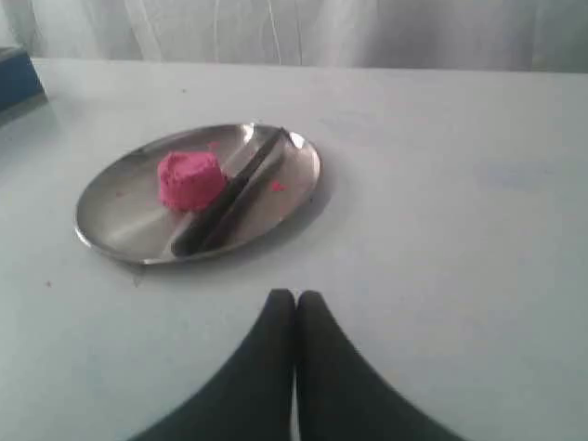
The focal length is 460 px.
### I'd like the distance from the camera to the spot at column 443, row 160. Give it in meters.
Approx. 0.473 metres

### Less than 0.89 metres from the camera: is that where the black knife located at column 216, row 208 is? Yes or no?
Yes

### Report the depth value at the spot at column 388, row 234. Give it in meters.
Approx. 0.393 metres

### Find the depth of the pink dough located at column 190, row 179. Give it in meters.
Approx. 0.442 metres

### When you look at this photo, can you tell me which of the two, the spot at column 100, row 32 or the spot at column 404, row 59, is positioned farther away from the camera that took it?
The spot at column 100, row 32

